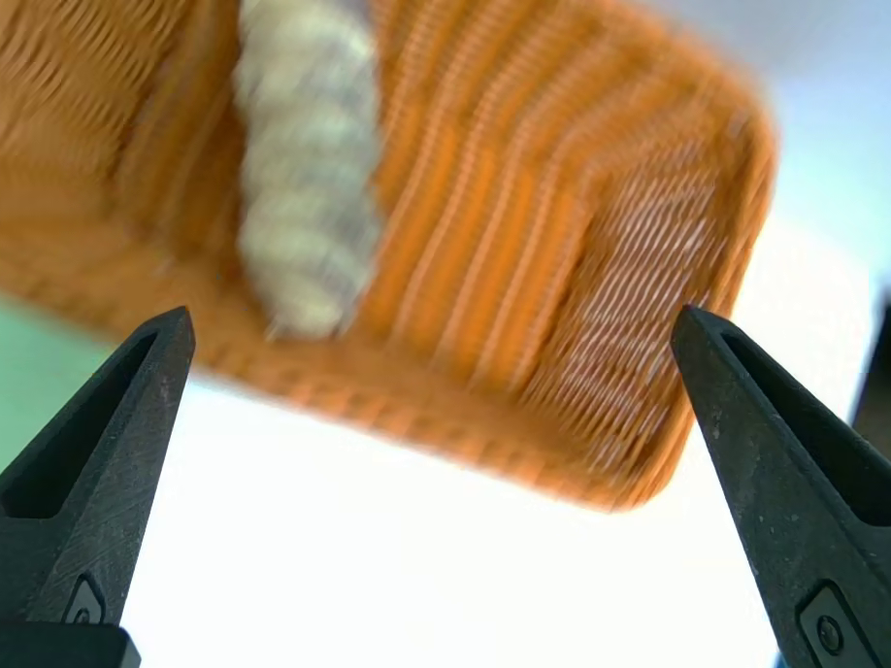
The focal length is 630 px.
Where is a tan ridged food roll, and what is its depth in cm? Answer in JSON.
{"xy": [305, 76], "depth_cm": 23.0}
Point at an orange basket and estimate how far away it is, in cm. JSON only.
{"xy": [577, 173], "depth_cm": 31.8}
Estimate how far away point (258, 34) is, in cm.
23.4
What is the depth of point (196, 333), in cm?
20.8
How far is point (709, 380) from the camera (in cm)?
10.4
